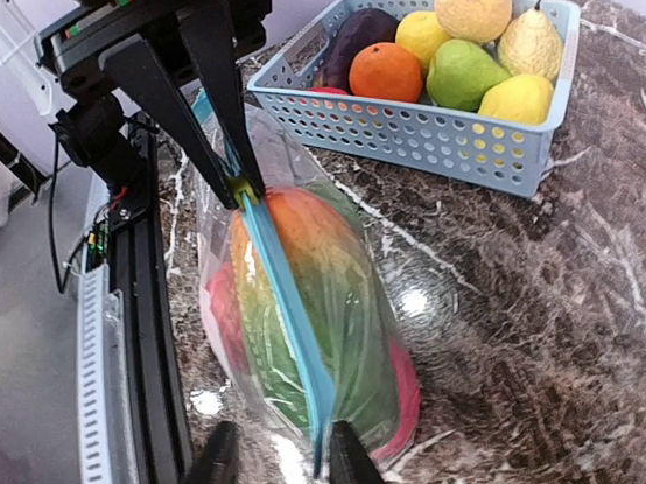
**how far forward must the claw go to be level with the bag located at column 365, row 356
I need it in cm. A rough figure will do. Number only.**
5

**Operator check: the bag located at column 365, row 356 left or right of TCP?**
right

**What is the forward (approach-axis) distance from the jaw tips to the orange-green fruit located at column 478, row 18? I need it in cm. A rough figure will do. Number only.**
28

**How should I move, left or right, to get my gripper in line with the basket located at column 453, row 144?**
right

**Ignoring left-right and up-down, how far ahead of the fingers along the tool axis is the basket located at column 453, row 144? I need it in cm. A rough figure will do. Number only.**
22

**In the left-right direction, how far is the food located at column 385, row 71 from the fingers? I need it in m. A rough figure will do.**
0.09 right

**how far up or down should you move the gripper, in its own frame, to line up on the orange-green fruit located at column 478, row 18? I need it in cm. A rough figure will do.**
14 up

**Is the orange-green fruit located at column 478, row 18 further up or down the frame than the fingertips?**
up

